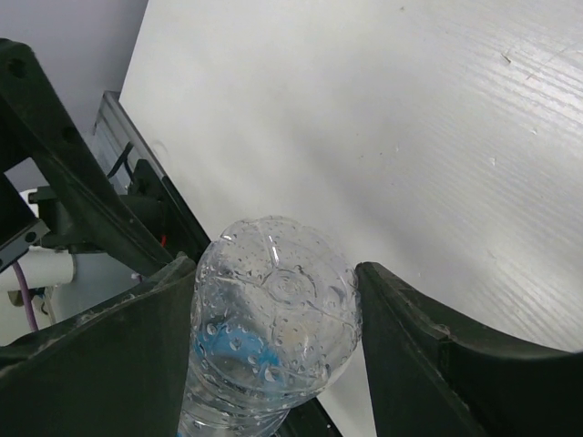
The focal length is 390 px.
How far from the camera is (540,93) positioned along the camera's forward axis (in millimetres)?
232

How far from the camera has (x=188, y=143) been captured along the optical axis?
49.8 cm

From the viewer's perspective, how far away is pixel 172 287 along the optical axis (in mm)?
109

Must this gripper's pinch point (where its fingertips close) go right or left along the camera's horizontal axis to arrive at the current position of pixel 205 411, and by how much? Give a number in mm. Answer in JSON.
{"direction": "left", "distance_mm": 28}

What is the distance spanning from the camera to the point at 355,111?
1.058 ft

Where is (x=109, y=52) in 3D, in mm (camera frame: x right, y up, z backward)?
(-296, 271, -630)

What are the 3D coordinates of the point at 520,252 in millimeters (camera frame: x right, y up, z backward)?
(140, -21, -241)

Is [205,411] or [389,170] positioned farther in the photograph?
[389,170]

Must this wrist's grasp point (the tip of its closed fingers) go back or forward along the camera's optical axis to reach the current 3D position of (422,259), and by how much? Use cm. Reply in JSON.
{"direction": "forward", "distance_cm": 13.5}

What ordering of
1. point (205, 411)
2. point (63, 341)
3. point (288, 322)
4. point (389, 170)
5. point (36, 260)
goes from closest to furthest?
point (63, 341)
point (288, 322)
point (205, 411)
point (389, 170)
point (36, 260)

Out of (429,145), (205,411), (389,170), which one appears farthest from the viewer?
(389,170)

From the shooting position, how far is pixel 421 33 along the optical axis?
0.927 ft

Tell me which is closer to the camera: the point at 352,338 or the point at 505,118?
the point at 352,338

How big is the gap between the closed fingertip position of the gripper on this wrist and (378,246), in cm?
17.7

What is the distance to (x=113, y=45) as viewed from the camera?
2.052 feet

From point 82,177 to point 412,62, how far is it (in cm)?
23.5

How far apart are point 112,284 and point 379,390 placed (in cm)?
65.3

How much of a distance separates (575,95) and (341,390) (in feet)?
0.893

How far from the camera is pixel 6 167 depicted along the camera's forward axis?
0.590 ft

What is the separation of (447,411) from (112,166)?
2.230 ft

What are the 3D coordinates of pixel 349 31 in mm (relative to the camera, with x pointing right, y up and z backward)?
(48, 155, -325)

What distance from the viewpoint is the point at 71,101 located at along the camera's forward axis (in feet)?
2.166

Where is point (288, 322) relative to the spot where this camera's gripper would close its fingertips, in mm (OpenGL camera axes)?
(4, -15, 28)

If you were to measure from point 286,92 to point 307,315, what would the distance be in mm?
295

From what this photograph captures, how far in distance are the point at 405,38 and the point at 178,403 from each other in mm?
283

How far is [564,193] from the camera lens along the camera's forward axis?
22.5 cm

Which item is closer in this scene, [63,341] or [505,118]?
[63,341]
